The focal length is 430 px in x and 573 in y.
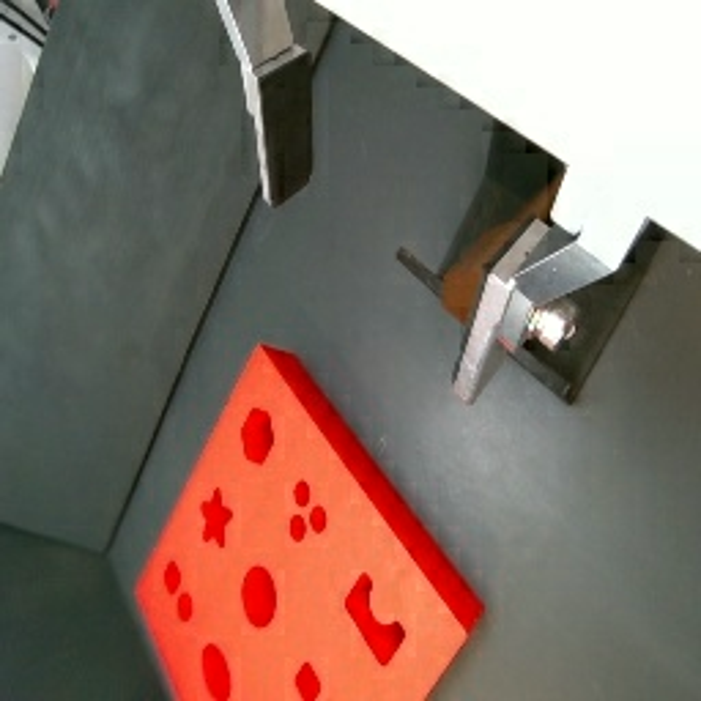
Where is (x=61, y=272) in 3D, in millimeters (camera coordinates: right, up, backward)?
(-285, 62, -432)

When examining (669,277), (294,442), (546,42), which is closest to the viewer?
(546,42)

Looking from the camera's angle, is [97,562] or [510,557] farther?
[97,562]

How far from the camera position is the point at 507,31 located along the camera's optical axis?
7.2 cm

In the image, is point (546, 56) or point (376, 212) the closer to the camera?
point (546, 56)

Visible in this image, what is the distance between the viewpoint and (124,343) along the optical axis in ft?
1.513

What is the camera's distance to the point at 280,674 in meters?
0.323

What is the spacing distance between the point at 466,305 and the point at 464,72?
0.590ft

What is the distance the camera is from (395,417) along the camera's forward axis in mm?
350

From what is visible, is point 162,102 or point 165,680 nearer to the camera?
point 162,102

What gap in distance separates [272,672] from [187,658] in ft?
0.314

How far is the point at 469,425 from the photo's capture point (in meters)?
0.320

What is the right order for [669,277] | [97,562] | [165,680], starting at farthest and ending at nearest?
[97,562], [165,680], [669,277]

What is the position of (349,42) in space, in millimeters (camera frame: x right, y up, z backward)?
(7, 226, -413)

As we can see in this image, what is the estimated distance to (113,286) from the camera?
44.4 cm

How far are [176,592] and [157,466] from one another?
0.455 ft

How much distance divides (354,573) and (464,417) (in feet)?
0.385

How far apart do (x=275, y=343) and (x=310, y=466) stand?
125mm

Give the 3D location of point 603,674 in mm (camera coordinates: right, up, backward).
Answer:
(162, -150, -263)

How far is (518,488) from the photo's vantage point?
0.299 m

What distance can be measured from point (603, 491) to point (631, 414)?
4.1cm

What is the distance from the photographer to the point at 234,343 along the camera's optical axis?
1.475 feet

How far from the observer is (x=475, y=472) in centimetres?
31.5
